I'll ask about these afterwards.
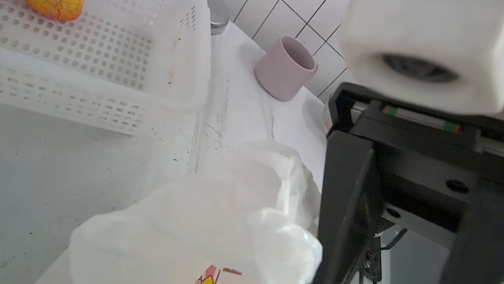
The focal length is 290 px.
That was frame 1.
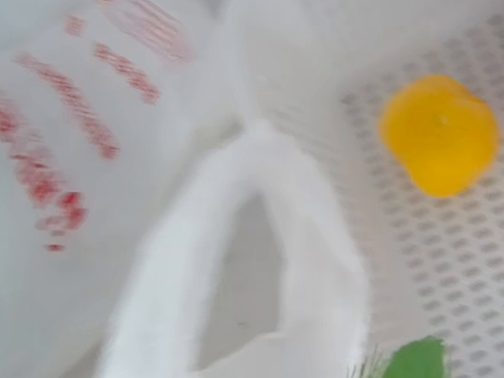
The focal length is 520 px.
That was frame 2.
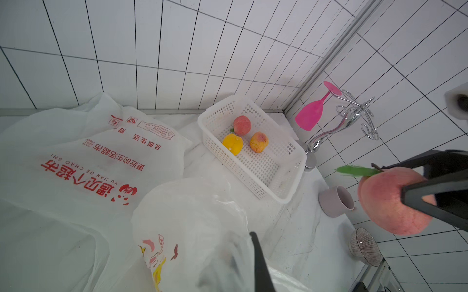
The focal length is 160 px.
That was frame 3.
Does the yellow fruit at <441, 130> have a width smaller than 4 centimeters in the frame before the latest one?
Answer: no
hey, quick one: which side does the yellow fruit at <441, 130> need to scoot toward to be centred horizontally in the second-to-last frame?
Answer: left
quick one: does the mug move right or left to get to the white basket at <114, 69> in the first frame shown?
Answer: left
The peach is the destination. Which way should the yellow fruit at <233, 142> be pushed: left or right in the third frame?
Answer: right
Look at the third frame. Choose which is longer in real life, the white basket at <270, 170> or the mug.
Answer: white basket
